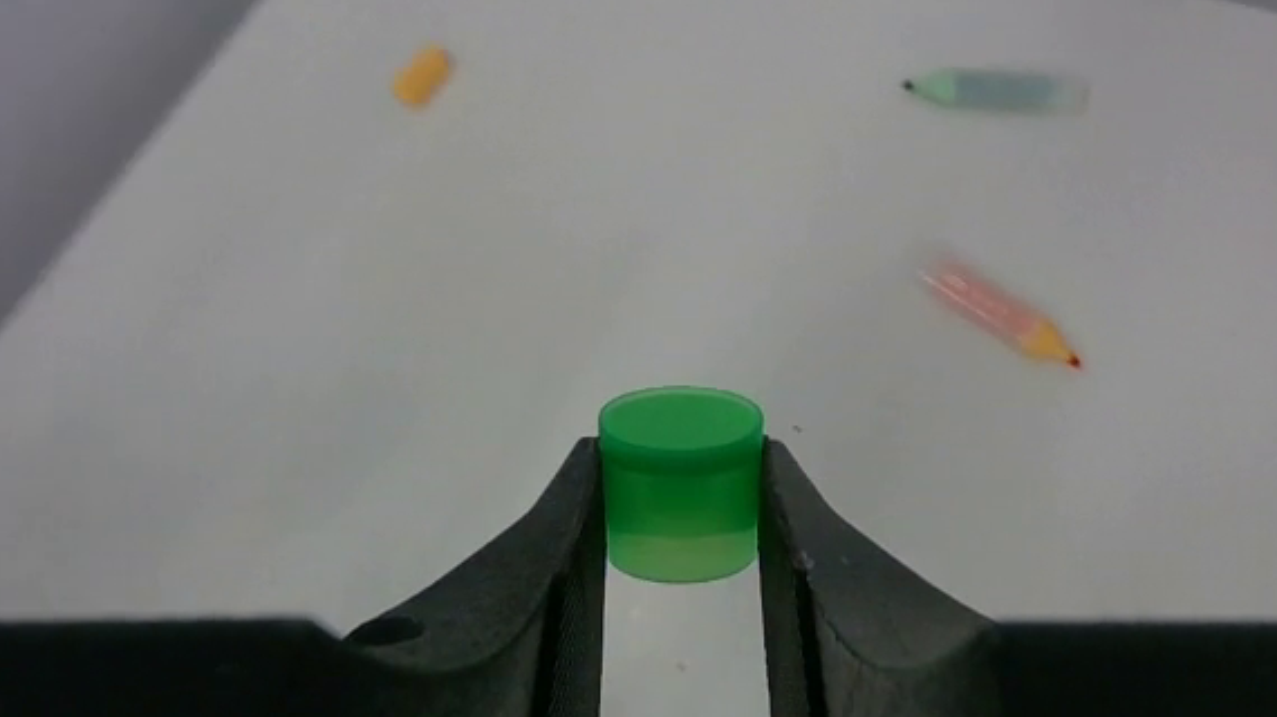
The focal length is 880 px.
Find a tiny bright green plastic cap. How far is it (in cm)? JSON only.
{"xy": [682, 449], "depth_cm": 12.8}
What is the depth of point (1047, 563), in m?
0.430
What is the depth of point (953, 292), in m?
0.481
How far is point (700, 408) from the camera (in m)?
0.136
